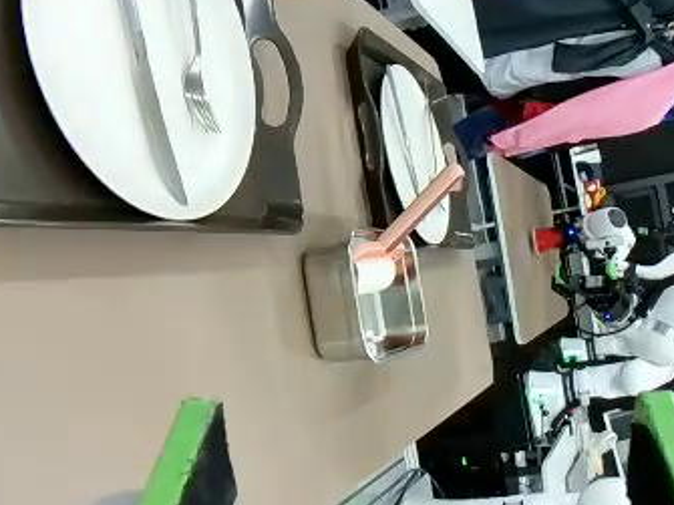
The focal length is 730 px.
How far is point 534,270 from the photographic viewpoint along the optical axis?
245.6 cm

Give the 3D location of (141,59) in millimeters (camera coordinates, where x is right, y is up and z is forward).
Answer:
(-141, 135, 497)

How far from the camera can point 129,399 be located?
1.439 feet

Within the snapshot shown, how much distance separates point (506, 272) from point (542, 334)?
41.2cm

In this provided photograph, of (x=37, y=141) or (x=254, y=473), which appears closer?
(x=37, y=141)

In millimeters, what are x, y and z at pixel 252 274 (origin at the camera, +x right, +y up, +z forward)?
(-70, -18, 599)

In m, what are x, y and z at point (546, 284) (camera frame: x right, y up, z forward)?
(0.782, -0.126, 2.670)

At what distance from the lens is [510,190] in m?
2.324

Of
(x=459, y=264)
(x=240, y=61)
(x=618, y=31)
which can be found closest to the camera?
(x=240, y=61)

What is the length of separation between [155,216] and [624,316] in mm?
1025

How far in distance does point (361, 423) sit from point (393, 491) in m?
0.444

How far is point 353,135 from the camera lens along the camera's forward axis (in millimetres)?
853

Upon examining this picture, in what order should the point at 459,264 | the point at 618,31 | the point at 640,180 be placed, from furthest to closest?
the point at 640,180, the point at 618,31, the point at 459,264

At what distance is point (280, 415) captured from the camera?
0.597 metres

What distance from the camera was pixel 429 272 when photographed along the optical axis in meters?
1.032

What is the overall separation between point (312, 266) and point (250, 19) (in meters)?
0.238

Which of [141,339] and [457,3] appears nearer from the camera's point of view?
[141,339]

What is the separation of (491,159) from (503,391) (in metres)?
0.718

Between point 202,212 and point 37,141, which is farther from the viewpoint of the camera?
point 202,212

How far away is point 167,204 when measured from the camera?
480 mm

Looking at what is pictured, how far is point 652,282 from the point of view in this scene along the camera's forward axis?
1.235m

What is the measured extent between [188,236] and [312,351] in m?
0.193

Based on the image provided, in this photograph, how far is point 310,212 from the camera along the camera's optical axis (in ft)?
2.344
